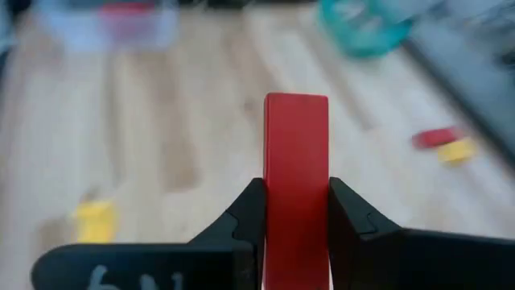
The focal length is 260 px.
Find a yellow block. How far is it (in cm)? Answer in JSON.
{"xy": [456, 151], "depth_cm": 41.0}
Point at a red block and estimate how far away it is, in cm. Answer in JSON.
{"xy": [295, 112], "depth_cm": 10.1}
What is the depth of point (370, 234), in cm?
6.2
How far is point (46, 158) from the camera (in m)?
0.316
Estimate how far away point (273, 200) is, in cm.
9.8
